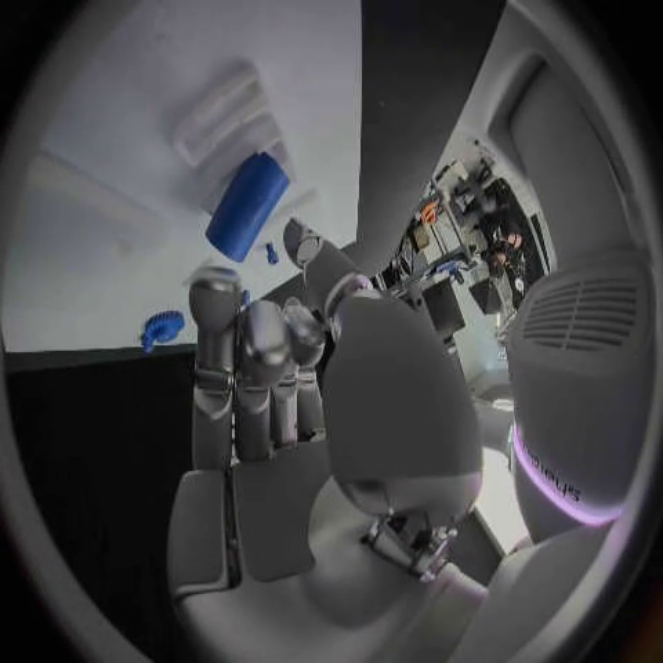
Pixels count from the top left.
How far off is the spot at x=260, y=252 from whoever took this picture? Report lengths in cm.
Approximately 21.8 cm
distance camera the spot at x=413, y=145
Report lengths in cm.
Approximately 16.7 cm
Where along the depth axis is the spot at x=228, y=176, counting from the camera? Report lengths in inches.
Approximately 4.4 in
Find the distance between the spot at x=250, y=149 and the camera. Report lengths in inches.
Approximately 4.0 in
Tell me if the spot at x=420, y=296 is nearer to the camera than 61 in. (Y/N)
Y
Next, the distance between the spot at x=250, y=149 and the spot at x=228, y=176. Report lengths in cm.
Approximately 2.4 cm
